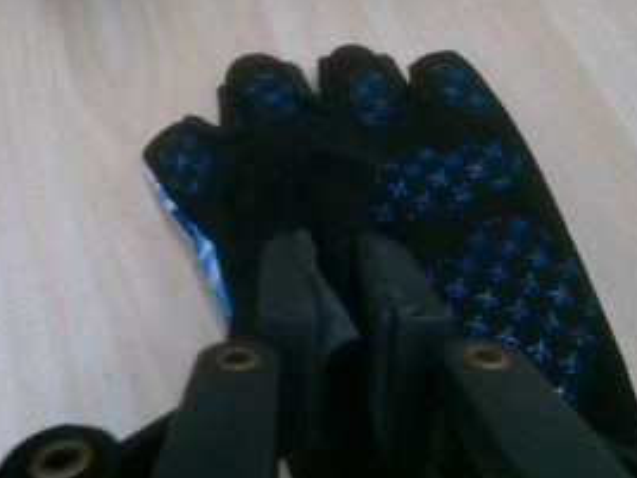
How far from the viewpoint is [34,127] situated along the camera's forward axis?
0.140 meters

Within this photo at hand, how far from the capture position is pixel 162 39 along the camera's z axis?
15.3cm

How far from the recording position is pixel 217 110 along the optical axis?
0.144m

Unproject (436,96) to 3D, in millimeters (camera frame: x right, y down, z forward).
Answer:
(30, -37, 137)

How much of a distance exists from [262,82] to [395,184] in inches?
1.66

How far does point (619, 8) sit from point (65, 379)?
0.614 ft

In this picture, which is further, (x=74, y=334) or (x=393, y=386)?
(x=74, y=334)

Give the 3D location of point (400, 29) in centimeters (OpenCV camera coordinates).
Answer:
(2.4, -6.3, 15.7)

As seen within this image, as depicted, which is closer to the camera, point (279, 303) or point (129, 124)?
point (279, 303)

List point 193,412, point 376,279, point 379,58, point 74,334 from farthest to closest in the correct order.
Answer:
point 379,58, point 74,334, point 376,279, point 193,412

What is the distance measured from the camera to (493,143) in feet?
0.432

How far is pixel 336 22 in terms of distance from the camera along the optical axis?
15.7 cm

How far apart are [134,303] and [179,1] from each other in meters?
0.097

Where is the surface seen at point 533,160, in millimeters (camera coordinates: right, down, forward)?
(53, -20, 133)

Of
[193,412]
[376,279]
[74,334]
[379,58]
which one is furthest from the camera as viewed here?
[379,58]

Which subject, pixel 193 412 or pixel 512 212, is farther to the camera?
pixel 512 212

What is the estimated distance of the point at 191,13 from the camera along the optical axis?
157 millimetres

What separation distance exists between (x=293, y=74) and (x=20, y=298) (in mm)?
88

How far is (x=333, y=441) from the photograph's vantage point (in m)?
0.082

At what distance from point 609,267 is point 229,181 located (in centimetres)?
9.5

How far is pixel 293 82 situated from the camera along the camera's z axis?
0.128m

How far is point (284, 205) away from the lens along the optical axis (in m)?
0.102

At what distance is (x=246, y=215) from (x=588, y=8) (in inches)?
5.18
